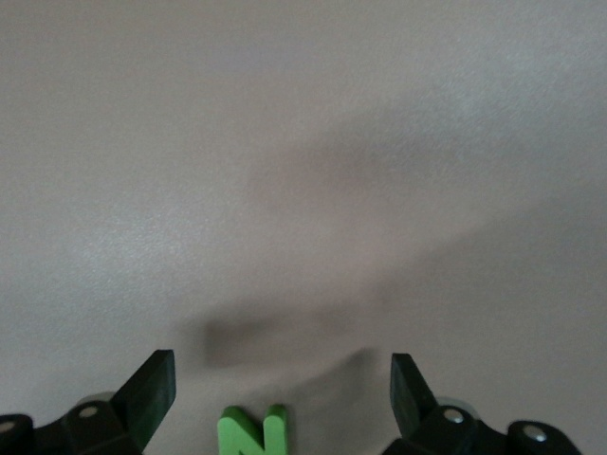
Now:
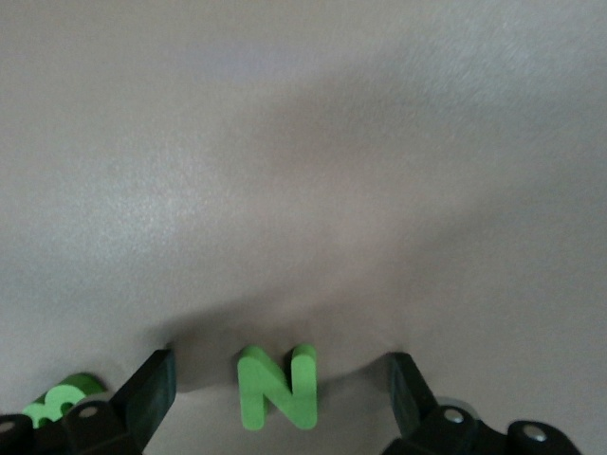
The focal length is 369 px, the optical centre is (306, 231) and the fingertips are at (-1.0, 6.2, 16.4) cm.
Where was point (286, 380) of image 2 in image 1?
[260, 439]
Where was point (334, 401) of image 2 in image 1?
[303, 450]
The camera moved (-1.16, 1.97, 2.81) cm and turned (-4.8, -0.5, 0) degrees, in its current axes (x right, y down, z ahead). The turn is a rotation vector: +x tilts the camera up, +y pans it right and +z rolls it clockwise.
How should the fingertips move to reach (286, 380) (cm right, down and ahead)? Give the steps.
Same point in image 1: (260, 439)
Lens distortion: small
Without the rotation = (260, 439) rotated by (4.8, 0.5, 0) degrees = (265, 400)
Shift in x = 265 - 286 = -21 px
Pixels from centre = 265 - 306 = -41 px
Depth = (focal length × move right - pixels from centre × move ahead) / shift = (369 × (-1.16) - (-41) × 2.81) / (-21) = (-428.04 - (-115.21)) / (-21) = -312.83 / (-21) = 14.9 cm
Right of the camera = (x - centre x) × depth / focal length = (286 - 306) × 14.9 / 369 = -0.8 cm
Down from the camera = (y - centre y) × depth / focal length = (380 - 231) × 14.9 / 369 = 6.0 cm
Offset = (right, down, depth) - fingertips = (-0.8, 6.0, 14.9) - (-1.0, 6.2, 16.4) = (0.2, -0.2, -1.5) cm
Between the fingers? yes
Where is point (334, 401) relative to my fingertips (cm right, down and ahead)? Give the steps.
Same point in image 1: (303, 450)
Lens distortion: small
Without the rotation = (303, 450) rotated by (4.8, 0.5, 0) degrees = (306, 410)
Shift in x = 306 - 334 = -28 px
Pixels from centre = 306 - 306 = 0 px
Depth = (focal length × move right - pixels from centre × move ahead) / shift = (369 × (-1.16) - 0 × 2.81) / (-28) = (-428.04 - 0) / (-28) = -428.04 / (-28) = 15.3 cm
Right of the camera = (x - centre x) × depth / focal length = (334 - 306) × 15.3 / 369 = 1.2 cm
Down from the camera = (y - centre y) × depth / focal length = (401 - 231) × 15.3 / 369 = 7.0 cm
Offset = (right, down, depth) - fingertips = (1.2, 7.0, 15.3) - (-1.0, 6.2, 16.4) = (2.2, 0.8, -1.1) cm
Between the fingers? maybe
